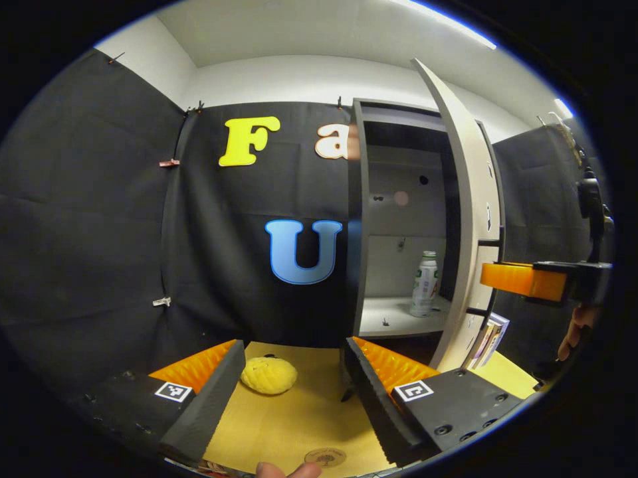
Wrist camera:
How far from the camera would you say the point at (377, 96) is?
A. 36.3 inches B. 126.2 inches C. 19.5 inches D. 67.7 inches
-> A
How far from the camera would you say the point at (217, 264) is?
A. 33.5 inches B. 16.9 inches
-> A
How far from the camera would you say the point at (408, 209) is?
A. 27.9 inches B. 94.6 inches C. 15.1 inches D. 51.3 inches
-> A
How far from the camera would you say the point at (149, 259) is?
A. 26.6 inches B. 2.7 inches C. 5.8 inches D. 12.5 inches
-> A
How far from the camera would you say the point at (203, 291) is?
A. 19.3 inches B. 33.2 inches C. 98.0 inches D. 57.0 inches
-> B
